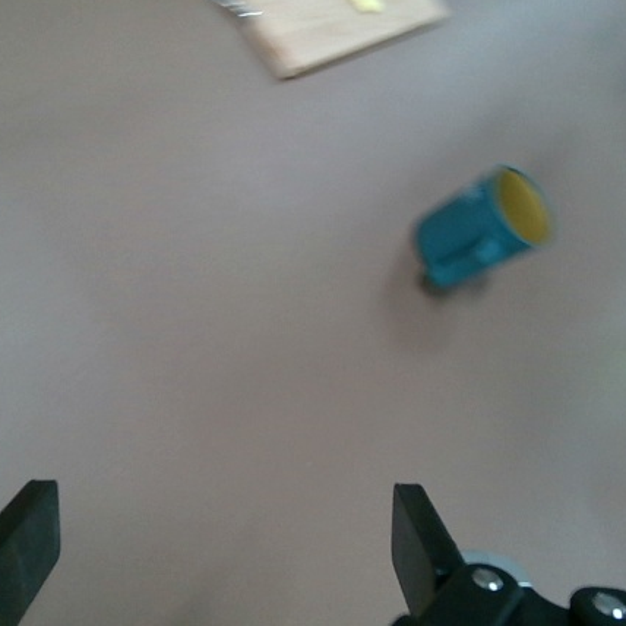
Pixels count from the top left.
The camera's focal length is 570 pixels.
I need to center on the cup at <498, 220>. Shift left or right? right
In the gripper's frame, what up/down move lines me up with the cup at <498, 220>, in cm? up by 8.6 centimeters
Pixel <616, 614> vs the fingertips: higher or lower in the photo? lower
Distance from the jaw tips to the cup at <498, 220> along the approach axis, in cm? approx. 31.4 centimeters
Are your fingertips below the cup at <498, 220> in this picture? yes
